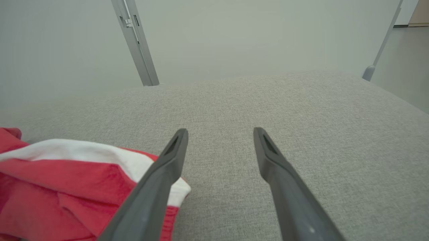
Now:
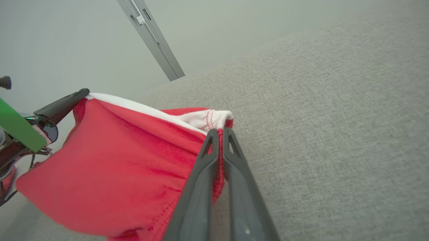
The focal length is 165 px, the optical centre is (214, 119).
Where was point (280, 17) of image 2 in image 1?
[250, 57]
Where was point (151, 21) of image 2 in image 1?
[139, 27]
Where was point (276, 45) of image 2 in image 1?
[238, 81]
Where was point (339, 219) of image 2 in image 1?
[243, 201]
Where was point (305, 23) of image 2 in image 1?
[268, 67]
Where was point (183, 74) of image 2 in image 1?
[157, 83]
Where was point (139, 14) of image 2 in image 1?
[129, 18]
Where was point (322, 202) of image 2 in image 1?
[235, 190]
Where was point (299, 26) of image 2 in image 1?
[263, 68]
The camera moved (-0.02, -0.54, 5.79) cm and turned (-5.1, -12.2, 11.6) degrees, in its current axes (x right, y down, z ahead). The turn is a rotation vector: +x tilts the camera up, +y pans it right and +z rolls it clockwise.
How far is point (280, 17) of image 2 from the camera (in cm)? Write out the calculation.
In image 1: (250, 57)
Lens distortion: small
With the camera's turn undone = (250, 57) rotated by (5.1, 12.2, -11.6) degrees = (275, 24)
Disparity in y = 24 - 17 = 7 px, too small to triangulate
Estimated depth ≈ 54.0 cm
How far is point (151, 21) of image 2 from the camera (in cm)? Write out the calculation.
In image 1: (139, 27)
Lens distortion: small
With the camera's turn undone = (139, 27) rotated by (5.1, 12.2, -11.6) degrees = (158, 29)
Disparity in y = 29 - 21 = 8 px, too small to triangulate
Estimated depth ≈ 54.5 cm
